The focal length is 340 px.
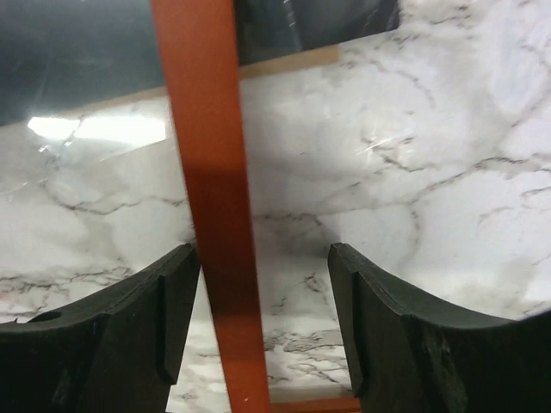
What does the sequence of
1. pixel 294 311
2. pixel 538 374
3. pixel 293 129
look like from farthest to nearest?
1. pixel 294 311
2. pixel 293 129
3. pixel 538 374

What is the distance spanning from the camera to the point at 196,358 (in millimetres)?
190

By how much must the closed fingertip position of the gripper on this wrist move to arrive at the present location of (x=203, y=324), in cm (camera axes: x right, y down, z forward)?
(-3.3, 4.1, 2.7)

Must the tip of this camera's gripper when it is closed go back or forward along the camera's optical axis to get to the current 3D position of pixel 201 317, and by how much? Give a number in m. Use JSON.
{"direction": "forward", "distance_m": 0.024}

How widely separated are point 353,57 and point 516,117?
6.7 centimetres

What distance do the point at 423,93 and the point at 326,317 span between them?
4.56 inches

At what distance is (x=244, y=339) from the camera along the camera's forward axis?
16.5 cm

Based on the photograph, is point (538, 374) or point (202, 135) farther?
point (202, 135)

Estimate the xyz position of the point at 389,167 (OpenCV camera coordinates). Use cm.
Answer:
(4.4, -1.6, 13.4)

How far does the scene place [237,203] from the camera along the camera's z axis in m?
0.13

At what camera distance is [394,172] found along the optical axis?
135mm

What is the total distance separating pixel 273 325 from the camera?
0.18 meters

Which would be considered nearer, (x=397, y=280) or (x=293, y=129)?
(x=397, y=280)

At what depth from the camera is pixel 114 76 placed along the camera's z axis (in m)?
0.11

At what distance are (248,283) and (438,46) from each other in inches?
4.53

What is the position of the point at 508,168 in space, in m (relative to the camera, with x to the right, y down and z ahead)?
(0.094, -0.016, 0.136)

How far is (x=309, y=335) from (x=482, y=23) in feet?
0.51

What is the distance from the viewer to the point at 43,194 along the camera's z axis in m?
0.14

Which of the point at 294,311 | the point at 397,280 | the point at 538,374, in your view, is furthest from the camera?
the point at 294,311

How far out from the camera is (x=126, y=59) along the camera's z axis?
0.11m

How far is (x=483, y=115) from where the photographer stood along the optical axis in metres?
0.12

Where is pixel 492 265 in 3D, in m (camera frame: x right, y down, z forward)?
(0.103, 0.027, 0.161)

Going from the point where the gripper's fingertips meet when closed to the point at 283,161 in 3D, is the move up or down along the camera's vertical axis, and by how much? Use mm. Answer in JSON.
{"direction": "up", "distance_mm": 38}

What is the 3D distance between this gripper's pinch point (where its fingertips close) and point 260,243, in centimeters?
0.5

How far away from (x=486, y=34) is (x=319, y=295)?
0.12 metres

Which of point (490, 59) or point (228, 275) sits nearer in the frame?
point (490, 59)
